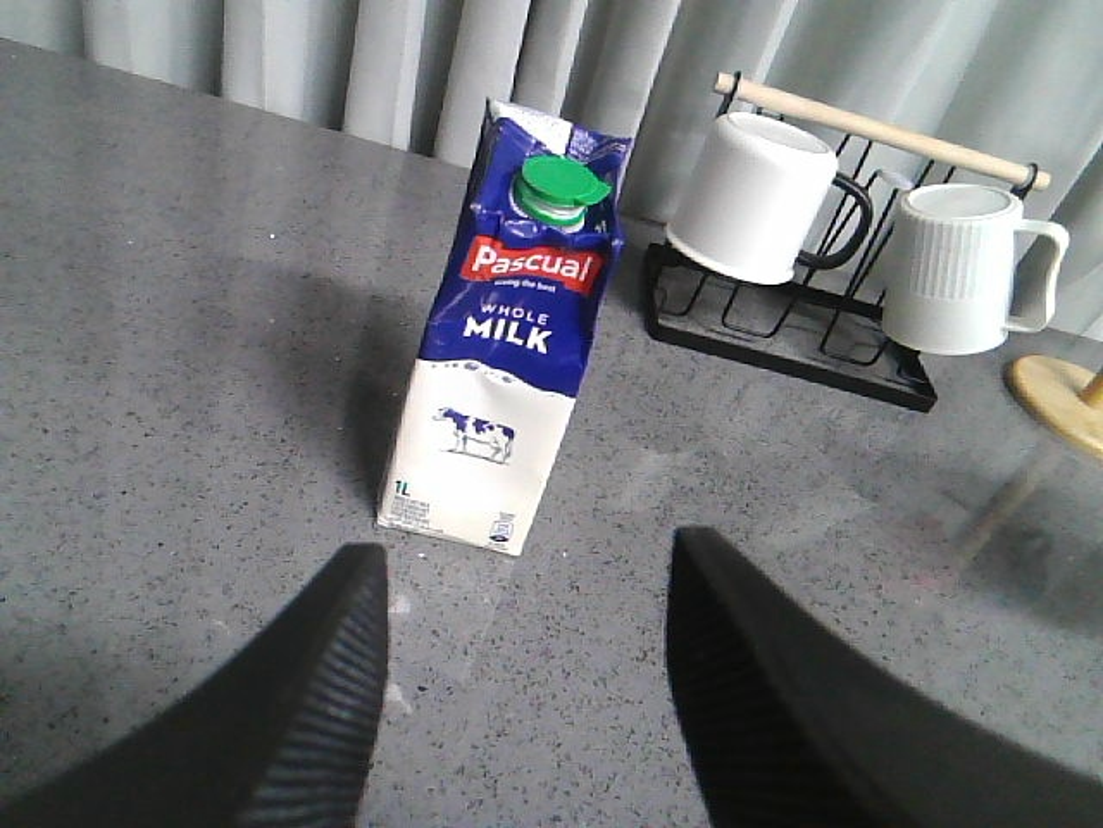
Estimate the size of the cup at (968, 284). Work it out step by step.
Actual size: about 11.4 cm
Edges: (954, 354), (988, 187)
Apparent size = sqrt((988 - 954)^2 + (354 - 187)^2) = 170 px
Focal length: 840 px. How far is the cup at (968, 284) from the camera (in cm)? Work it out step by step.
Depth = focal length * actual size / apparent size = 840 * 11.4 / 170 = 56.3 cm
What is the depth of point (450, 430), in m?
0.380
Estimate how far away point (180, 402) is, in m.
0.445
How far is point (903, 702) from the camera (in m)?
0.075
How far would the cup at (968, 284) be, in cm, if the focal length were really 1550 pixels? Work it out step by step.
Depth = focal length * actual size / apparent size = 1550 * 11.4 / 170 = 103.9 cm
